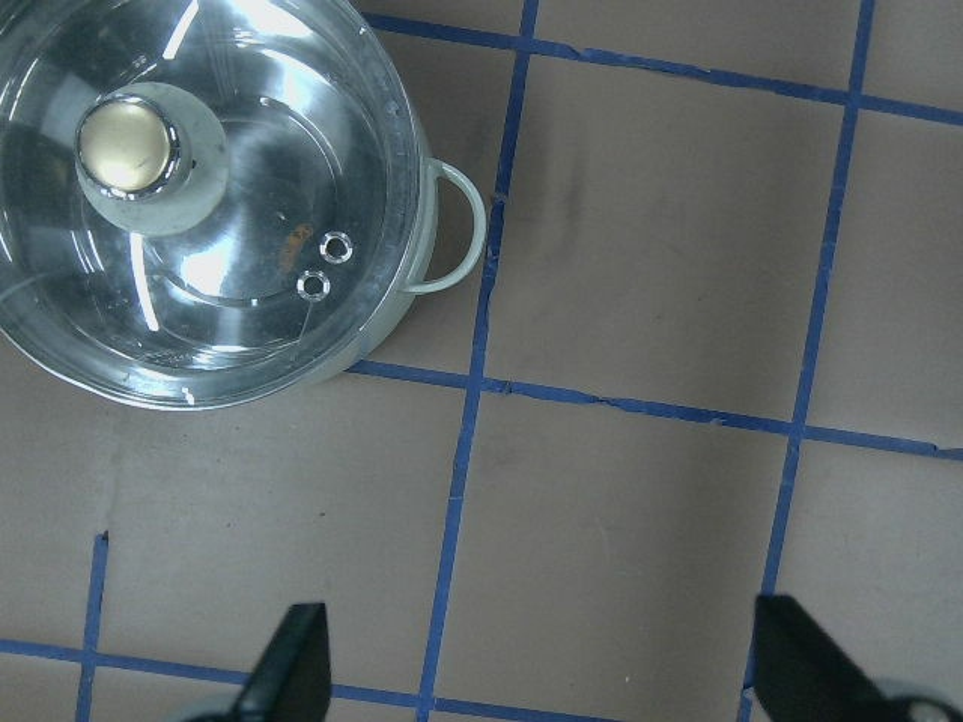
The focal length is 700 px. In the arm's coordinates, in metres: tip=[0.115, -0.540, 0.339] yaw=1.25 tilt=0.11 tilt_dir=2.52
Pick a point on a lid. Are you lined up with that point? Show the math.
Lid: at (212, 157)
Spot straight below the gripper: (488, 440)
Error right in the image: about -0.124 m
Error up in the image: about 0.152 m
Image right, in the arm's axes = (cos(yaw), sin(yaw)) = (cos(1.25), sin(1.25)) = (0.315, 0.949)
Image up, in the arm's axes = (-sin(yaw), cos(yaw)) = (-0.949, 0.315)
Move = error right * image right + error up * image up = -0.124 * (0.315, 0.949) + 0.152 * (-0.949, 0.315) = (-0.183, -0.070) m
New position = tip + move = (0.115, -0.540) + (-0.183, -0.070) = (-0.068, -0.610) m
Distance to move = sqrt((-0.183)^2 + (-0.070)^2) = 0.196 m
Lined up (within 0.02 m)? 0.196 >= 0.02, so no
